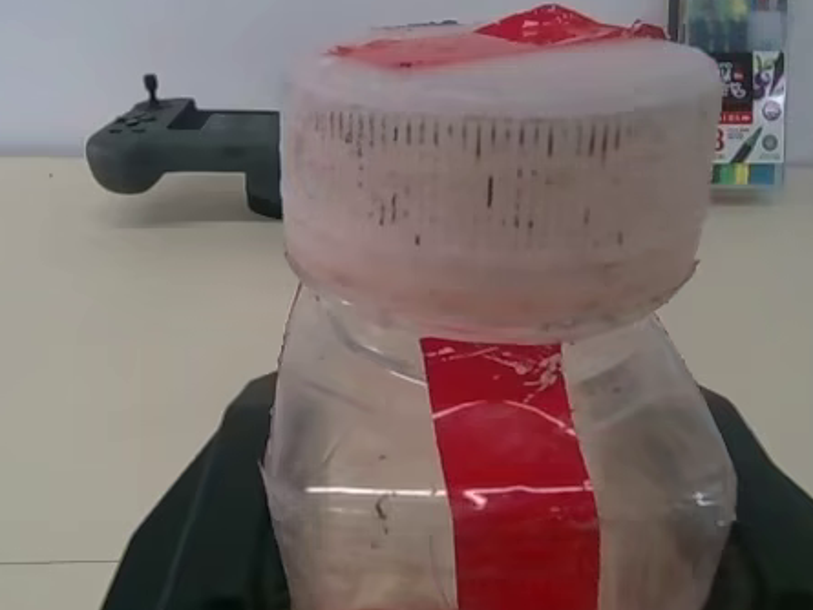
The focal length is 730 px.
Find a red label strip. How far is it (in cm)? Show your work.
Location: (508, 554)
Edge pixels: (456, 551), (598, 536)
Size in the image = √((598 − 456)² + (551 − 536)²) = 143 px
Real size ≈ 1.1 cm
Depth = focal length × real size / size in the image = 730 × 1.1 / 143 = 5.6 cm
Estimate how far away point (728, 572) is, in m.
0.063
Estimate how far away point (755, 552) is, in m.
0.061
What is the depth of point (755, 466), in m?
0.071
